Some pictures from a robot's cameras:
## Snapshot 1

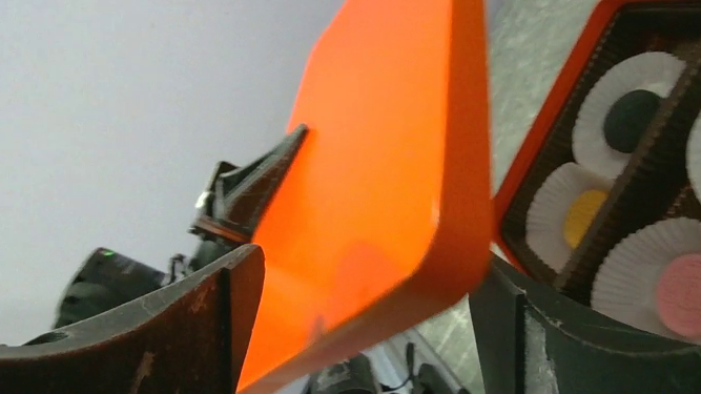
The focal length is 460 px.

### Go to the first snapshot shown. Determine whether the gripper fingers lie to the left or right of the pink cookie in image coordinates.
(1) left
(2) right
(1)

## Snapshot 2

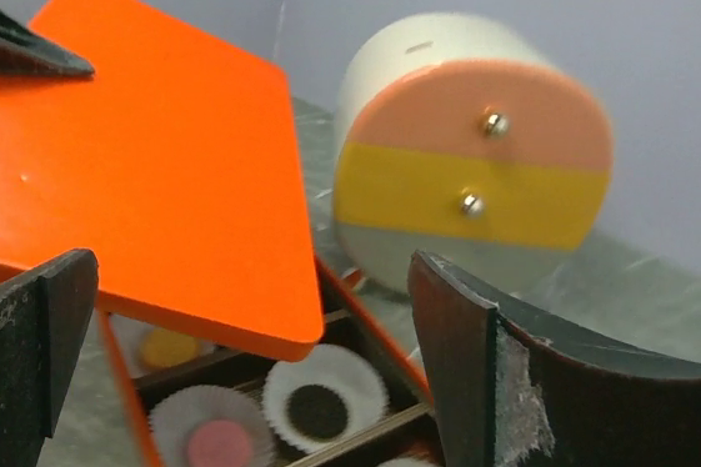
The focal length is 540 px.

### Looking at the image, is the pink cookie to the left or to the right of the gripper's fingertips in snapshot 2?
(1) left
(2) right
(1)

